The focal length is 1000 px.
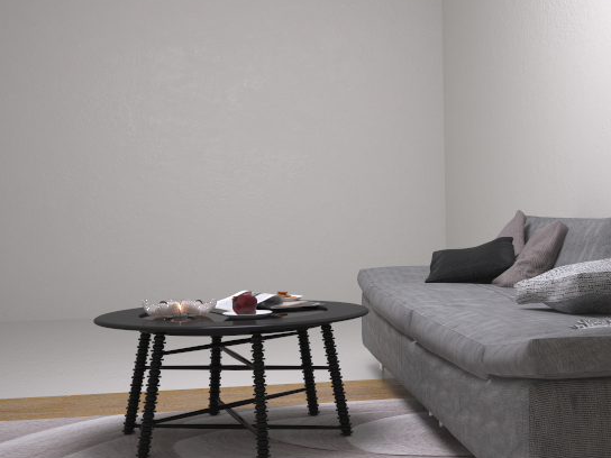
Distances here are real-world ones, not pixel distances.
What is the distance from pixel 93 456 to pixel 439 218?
5.47 metres

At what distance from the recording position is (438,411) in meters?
3.19

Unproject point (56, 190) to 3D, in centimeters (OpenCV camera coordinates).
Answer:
(-196, -32, 826)

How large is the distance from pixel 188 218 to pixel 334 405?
176 inches

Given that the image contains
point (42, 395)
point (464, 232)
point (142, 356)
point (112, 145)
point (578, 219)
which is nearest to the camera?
point (142, 356)

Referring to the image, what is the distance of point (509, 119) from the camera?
642cm

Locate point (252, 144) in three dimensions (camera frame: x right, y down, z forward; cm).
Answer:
(-44, -71, 836)

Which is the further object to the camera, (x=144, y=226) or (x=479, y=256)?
(x=144, y=226)

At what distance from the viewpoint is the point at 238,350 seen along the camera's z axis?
6.02 meters

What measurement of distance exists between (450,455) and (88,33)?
601 cm

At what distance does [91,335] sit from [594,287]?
479cm

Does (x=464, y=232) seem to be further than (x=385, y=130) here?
No

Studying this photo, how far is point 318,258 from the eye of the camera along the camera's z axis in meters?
8.42

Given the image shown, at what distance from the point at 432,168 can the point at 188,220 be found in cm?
208

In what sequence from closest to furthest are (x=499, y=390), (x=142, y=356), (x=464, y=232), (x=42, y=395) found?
(x=499, y=390)
(x=142, y=356)
(x=42, y=395)
(x=464, y=232)

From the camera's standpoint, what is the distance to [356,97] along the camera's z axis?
842cm

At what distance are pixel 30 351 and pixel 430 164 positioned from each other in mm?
3682

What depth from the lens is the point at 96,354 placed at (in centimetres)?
609

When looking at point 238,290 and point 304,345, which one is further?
point 238,290

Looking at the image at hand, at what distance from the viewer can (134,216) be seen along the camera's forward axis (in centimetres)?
830

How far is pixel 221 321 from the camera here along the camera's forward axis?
3277mm

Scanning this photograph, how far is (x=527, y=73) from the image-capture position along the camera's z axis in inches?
236

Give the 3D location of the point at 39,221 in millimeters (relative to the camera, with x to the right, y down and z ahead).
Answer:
(-2078, -69, 8258)
